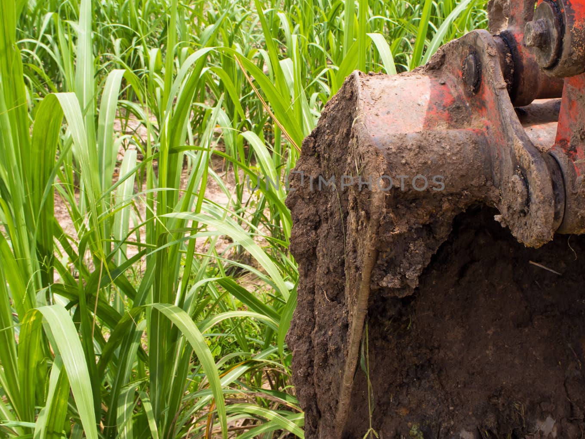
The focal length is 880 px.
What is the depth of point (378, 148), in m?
1.26
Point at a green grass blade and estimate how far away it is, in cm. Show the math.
Pixel: (384, 52)
Opposite edges: (374, 32), (394, 74)
Span in pixels = sqrt((394 - 374)^2 + (74 - 32)^2) = 47 px
True span: about 10.2 cm
Depth = focal length * true span / span in pixels = 880 * 10.2 / 47 = 191.0 cm
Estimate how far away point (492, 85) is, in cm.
123.8
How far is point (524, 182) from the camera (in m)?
1.17
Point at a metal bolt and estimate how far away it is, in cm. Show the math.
Pixel: (544, 34)
Opposite edges: (544, 69), (545, 0)
Span in pixels = sqrt((545 - 544)^2 + (69 - 0)^2) = 69 px
True span: about 8.9 cm
Depth = focal length * true span / span in pixels = 880 * 8.9 / 69 = 113.5 cm
